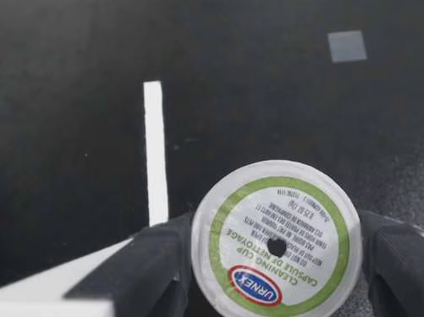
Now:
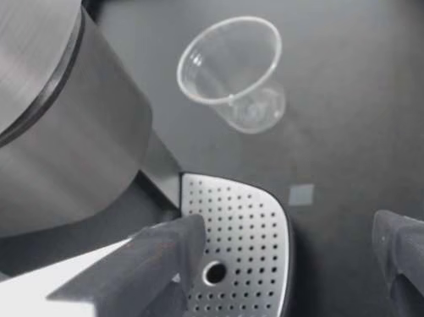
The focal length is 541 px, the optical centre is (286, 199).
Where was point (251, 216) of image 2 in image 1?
out of view
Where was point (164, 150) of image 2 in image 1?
out of view
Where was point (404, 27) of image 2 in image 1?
out of view
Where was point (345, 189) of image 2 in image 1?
[38, 85]
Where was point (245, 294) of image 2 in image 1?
out of view
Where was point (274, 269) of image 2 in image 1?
out of view
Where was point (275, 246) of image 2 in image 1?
out of view
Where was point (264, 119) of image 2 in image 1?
out of view
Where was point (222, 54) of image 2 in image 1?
out of view
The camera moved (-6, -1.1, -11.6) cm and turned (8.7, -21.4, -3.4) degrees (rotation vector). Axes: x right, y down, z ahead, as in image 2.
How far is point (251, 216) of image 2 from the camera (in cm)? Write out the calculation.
Same point in image 1: out of view, so can't triangulate
Depth ≈ 41.9 cm
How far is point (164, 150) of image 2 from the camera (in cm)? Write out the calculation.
Same point in image 1: out of view, so can't triangulate
Depth ≈ 44.8 cm
